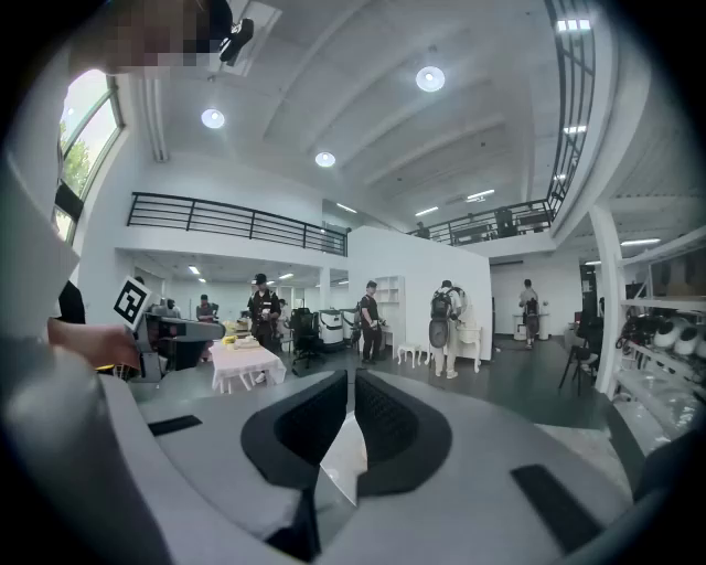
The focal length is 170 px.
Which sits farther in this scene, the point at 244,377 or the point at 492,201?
the point at 492,201

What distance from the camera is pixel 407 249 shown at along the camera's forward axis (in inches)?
152.86

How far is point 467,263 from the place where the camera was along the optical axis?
117.15 inches

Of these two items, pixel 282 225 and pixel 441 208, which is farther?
pixel 441 208

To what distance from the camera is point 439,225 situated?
4818 mm

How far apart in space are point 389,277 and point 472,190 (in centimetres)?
584.6

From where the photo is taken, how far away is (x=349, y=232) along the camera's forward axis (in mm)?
5770

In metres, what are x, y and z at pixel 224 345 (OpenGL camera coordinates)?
(-1.613, -0.751, -1.712)

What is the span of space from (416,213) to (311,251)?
616.2 cm

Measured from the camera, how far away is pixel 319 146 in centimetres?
428.8

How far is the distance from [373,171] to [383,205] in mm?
1757

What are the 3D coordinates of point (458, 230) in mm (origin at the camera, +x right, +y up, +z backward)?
(3228, 1721, -4470)

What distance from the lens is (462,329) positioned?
2623 millimetres

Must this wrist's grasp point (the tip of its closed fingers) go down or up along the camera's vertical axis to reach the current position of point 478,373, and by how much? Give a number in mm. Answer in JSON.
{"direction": "down", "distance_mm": 1460}

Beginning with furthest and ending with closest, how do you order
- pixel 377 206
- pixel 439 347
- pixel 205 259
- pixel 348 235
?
1. pixel 377 206
2. pixel 348 235
3. pixel 205 259
4. pixel 439 347

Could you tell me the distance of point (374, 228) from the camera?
179.60 inches

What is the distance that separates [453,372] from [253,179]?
20.679 ft

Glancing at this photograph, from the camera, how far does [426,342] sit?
11.349 ft

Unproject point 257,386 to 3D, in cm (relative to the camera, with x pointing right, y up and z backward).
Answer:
(-144.4, -152.2, -208.2)

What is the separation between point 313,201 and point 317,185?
2.055ft

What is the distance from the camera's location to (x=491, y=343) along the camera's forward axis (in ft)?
8.363

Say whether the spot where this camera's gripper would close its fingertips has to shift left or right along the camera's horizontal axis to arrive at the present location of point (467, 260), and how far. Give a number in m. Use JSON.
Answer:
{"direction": "right", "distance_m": 2.324}

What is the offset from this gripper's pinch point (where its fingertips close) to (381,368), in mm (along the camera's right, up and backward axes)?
(538, -1509, -2848)

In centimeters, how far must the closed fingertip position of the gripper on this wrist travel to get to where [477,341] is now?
330.5

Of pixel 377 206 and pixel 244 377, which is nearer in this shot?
pixel 244 377

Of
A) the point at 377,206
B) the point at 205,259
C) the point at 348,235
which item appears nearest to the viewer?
the point at 205,259

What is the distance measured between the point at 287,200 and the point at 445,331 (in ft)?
16.490
